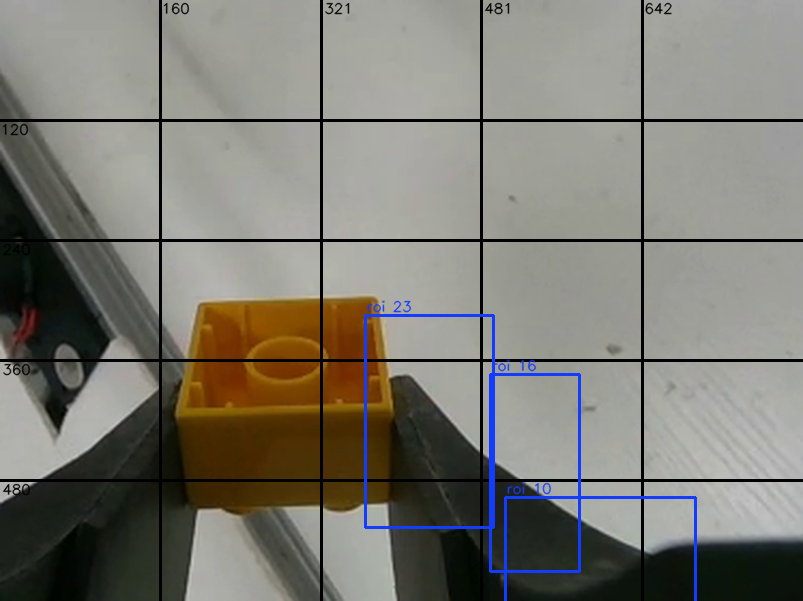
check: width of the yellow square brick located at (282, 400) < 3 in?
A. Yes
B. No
A

